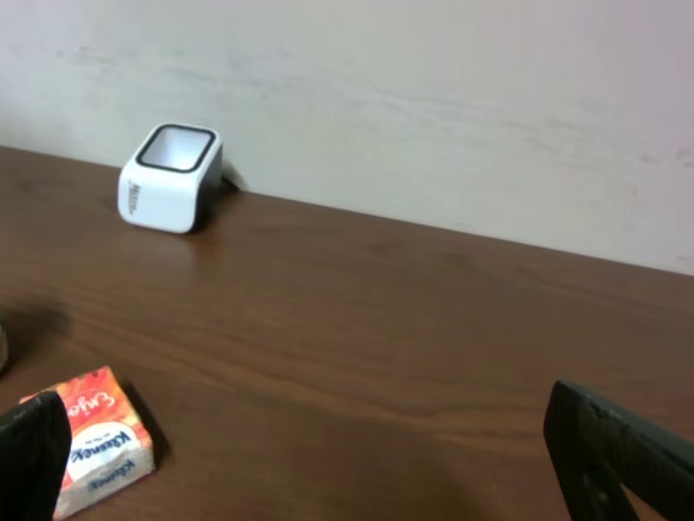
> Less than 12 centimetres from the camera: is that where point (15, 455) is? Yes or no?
Yes
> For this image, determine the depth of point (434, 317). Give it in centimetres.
43.7 centimetres
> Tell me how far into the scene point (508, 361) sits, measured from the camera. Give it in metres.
0.400 metres
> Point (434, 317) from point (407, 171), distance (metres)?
0.224 metres
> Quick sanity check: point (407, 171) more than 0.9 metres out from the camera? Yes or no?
No
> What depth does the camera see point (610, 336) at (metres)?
0.462 metres
